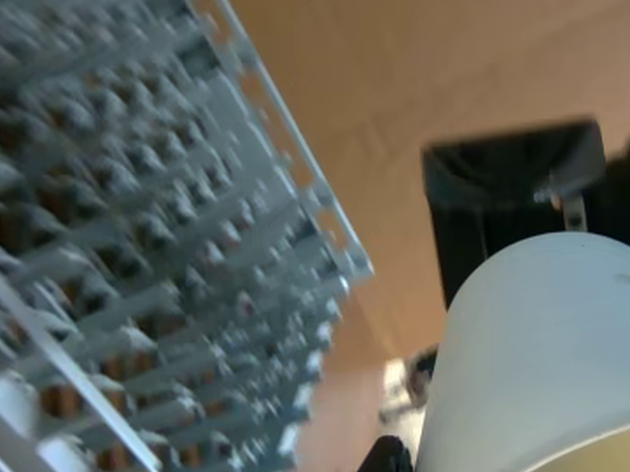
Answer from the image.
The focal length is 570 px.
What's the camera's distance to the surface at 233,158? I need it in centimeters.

about 72.1 cm

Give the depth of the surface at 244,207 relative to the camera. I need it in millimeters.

about 674 mm

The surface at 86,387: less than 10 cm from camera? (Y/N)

N

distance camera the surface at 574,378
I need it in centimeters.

about 6.5 cm

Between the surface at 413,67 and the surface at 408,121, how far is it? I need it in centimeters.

about 7.8 cm

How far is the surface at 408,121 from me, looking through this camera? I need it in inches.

about 33.3 in

